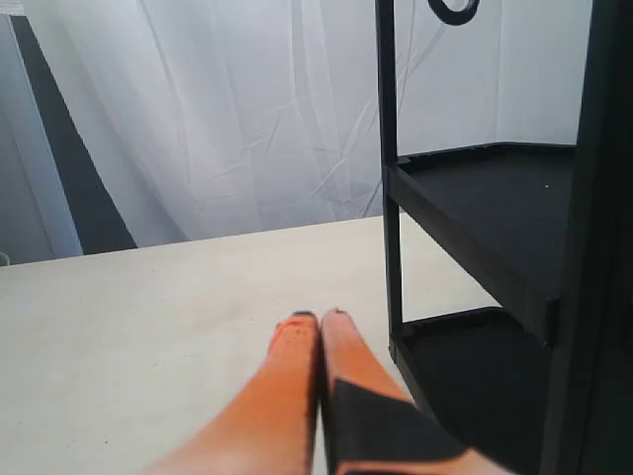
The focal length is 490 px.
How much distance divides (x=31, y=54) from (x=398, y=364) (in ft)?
2.225

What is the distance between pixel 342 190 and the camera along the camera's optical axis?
33.17 inches

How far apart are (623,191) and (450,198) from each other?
0.150 metres

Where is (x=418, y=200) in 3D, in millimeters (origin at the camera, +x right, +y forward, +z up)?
(65, 302, 9)

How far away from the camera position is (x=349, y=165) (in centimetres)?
82.5

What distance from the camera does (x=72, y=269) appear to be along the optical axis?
2.207ft

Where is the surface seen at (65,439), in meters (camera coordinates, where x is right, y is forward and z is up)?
(-0.200, 0.396, -0.181)

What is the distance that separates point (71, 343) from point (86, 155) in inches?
15.39

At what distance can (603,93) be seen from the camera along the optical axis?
13.6 centimetres

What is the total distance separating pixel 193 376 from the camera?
17.77 inches

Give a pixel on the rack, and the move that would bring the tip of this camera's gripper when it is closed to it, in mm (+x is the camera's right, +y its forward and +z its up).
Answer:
(476, 247), offset (76, 114, 16)

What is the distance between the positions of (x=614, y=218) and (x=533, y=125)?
758 millimetres

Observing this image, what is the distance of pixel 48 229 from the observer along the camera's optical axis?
2.754 ft

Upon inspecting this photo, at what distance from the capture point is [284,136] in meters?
0.789

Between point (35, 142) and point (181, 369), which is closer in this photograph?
point (181, 369)

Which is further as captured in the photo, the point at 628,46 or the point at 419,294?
the point at 419,294

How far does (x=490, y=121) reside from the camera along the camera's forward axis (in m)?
0.822

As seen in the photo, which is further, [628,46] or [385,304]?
[385,304]
